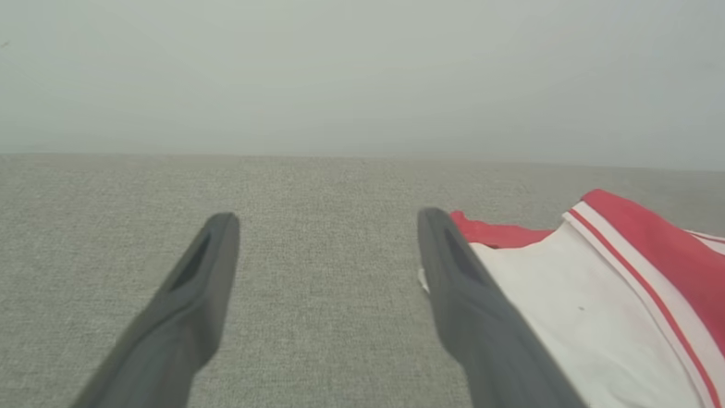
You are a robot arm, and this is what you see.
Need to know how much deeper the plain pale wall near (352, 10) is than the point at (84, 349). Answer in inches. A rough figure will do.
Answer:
around 11 in
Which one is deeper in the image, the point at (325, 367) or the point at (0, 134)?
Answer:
the point at (0, 134)
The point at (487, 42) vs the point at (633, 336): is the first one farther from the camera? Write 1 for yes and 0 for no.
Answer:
1
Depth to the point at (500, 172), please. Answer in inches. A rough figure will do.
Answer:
around 16 in
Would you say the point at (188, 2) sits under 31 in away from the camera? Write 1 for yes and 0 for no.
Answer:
1
